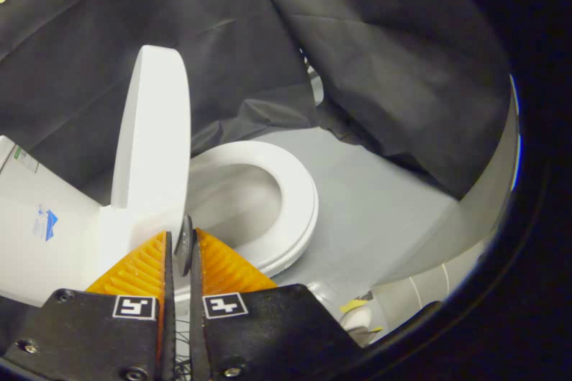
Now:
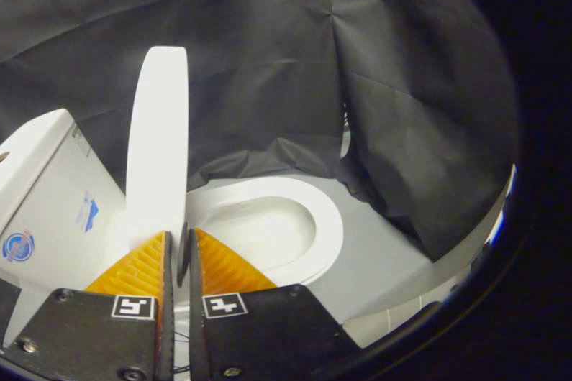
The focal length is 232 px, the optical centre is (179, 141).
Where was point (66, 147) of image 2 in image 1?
[9, 169]
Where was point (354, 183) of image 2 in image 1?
[339, 127]
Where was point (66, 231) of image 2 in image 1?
[25, 243]
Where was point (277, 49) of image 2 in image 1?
[208, 14]
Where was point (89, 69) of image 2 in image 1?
[33, 88]
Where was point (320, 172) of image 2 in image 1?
[299, 123]
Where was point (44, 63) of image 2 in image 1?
out of view
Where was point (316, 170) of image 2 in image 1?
[295, 122]
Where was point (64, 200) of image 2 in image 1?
[17, 216]
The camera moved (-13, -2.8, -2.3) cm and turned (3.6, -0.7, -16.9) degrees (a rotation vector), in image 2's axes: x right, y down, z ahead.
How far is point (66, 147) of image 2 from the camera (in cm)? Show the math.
In image 1: (9, 169)
Lens distortion: too large to triangulate
Depth ≈ 39.4 cm
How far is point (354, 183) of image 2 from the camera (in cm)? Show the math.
In image 1: (339, 127)
Lens distortion: too large to triangulate
Depth ≈ 83.2 cm
